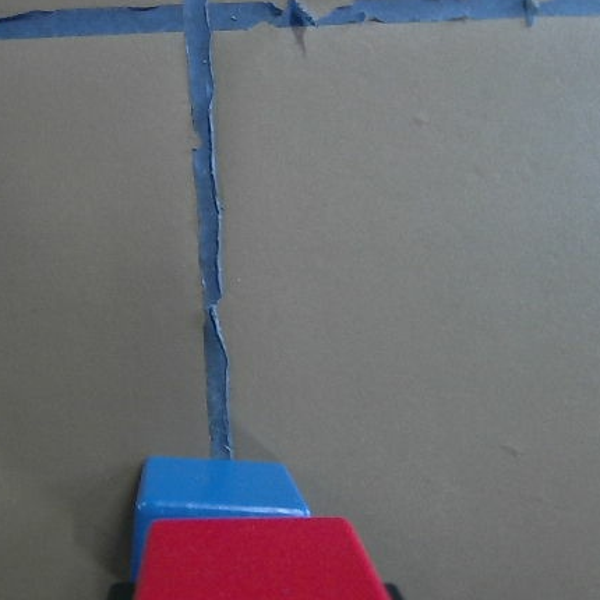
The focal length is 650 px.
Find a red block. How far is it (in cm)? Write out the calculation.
Position in the image: (200, 558)
Edge pixels: (144, 558), (369, 558)
Size in the image = 369 - 144 = 225 px
Real size: about 4.9 cm
Depth = focal length * real size / size in the image = 650 * 4.9 / 225 = 14.2 cm
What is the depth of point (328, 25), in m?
0.239
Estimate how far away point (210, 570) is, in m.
0.138
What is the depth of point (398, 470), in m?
0.238
